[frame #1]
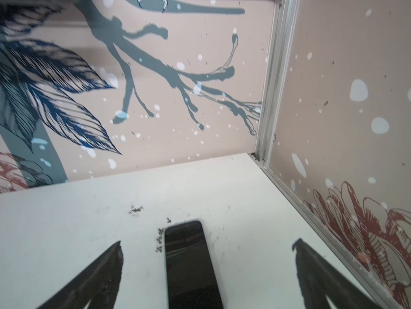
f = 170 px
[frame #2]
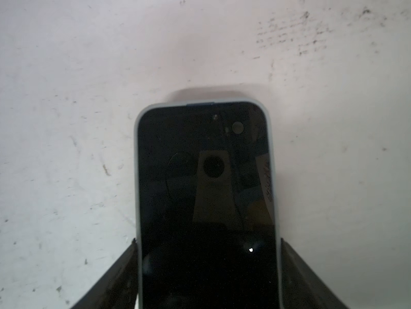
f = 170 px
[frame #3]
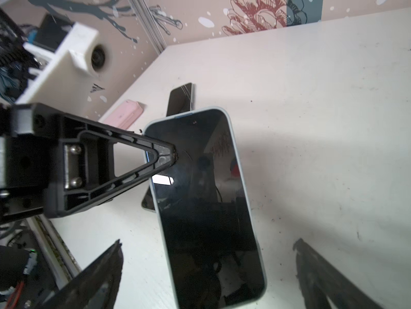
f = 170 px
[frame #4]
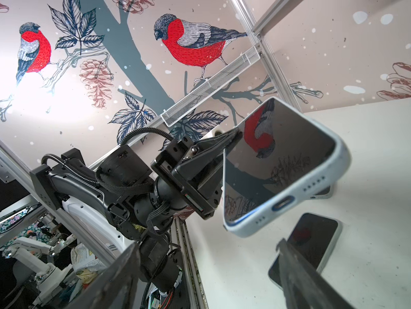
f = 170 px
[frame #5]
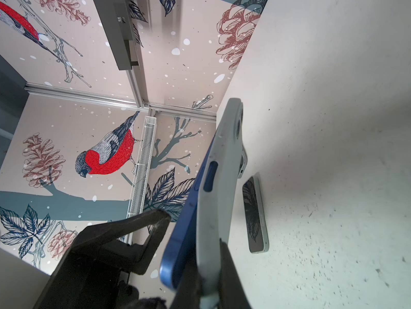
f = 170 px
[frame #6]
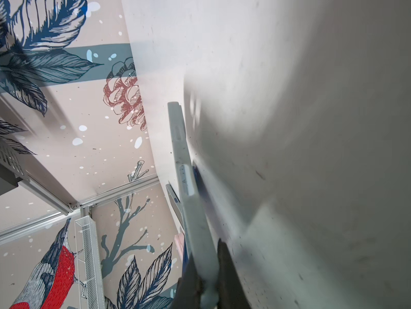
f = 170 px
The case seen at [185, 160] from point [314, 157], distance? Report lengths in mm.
Best guess: 76 millimeters.

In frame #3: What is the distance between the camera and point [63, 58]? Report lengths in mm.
132 millimeters, roughly.

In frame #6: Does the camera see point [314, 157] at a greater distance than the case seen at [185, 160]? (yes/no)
No.

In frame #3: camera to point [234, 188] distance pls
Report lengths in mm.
Depth: 136 millimeters.

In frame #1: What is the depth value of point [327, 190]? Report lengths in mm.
Depth: 366 millimeters.

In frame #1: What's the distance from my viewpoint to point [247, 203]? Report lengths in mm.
It's roughly 390 millimeters from the lens.

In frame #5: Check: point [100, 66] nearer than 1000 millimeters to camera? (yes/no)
Yes.

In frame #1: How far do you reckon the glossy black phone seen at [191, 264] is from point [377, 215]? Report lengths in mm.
312 millimeters

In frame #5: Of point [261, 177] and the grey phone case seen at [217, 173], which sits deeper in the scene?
Point [261, 177] lies farther out.

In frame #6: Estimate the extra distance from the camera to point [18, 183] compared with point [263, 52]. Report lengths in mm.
368 millimeters behind.

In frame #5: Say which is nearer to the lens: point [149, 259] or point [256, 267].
Pretty sure it's point [149, 259].

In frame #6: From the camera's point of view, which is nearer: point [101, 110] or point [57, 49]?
point [57, 49]

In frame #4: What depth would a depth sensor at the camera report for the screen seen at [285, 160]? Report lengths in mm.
96 millimeters or so.

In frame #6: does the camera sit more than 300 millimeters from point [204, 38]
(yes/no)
No.

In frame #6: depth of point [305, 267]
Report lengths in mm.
96 millimeters from the camera.

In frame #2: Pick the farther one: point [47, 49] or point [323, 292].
Point [47, 49] is further away.

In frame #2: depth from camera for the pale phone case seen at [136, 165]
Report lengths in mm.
It's about 95 millimeters away.

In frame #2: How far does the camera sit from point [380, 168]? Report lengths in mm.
101 millimeters or so.

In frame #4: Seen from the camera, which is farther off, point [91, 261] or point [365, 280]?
Point [91, 261] is further away.

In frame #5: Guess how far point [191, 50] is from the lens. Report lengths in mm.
638 millimeters or so.

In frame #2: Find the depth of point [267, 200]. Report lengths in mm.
About 90 millimeters.

